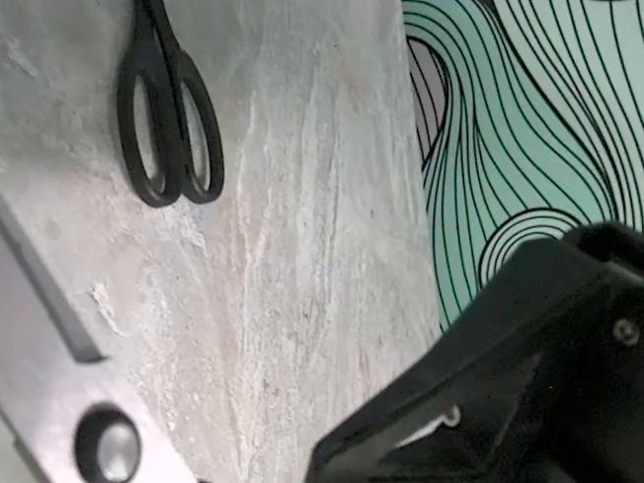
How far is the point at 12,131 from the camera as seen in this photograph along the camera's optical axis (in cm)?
23.9

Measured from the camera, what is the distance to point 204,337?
1.065 feet

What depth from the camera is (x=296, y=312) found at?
416 millimetres

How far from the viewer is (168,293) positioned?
1.003ft

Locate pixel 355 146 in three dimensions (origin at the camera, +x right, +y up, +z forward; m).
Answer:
(0.017, 0.061, 0.537)

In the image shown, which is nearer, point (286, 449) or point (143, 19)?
point (143, 19)

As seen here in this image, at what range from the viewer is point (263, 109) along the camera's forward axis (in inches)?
16.17

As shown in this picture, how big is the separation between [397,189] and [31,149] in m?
0.405

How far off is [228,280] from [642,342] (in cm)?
21.1

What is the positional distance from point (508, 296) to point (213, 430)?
0.183m

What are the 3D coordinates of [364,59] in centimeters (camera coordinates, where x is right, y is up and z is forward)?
(2.4, 12.5, 57.2)

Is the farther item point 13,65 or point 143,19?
point 143,19

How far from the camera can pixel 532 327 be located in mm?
176

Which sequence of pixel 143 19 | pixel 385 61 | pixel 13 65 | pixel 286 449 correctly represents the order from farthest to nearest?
1. pixel 385 61
2. pixel 286 449
3. pixel 143 19
4. pixel 13 65

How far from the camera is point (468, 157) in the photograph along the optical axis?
2.436 ft

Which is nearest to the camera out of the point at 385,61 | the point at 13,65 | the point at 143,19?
the point at 13,65

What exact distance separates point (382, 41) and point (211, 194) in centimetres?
32.2

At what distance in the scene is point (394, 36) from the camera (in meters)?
0.645

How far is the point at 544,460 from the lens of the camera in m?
0.199

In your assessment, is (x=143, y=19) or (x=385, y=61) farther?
(x=385, y=61)

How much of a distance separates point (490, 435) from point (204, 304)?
174mm

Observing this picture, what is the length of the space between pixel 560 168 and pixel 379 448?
1.993ft

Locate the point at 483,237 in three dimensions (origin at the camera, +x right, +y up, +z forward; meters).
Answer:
(0.153, -0.004, 0.751)
